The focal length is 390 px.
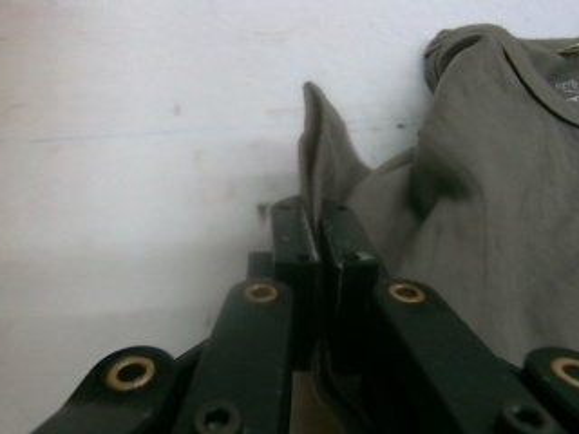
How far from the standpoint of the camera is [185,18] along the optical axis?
0.193 m

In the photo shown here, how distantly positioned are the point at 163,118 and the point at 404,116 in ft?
0.343

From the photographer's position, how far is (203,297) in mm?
120

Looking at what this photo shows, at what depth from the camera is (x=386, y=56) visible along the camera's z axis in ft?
0.660

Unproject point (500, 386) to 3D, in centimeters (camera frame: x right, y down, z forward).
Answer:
(2.8, 2.3, 5.4)

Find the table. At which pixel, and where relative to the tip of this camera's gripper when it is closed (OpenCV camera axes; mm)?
(109, 181), offset (-67, -20, 22)

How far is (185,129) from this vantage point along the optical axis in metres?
0.154

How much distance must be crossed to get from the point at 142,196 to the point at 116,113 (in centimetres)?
4.3

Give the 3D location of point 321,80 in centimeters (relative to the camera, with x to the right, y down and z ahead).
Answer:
(1.4, -6.3, 18.4)

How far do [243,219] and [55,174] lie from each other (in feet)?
0.224

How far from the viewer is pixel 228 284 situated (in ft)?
0.405

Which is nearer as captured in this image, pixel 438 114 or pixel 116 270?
pixel 116 270

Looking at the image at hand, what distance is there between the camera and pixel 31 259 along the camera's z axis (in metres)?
0.117

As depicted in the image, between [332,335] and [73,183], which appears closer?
[332,335]

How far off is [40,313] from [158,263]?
0.036 metres

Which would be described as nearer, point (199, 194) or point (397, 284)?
point (397, 284)

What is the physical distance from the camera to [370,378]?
79 millimetres

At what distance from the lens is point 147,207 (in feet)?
0.436
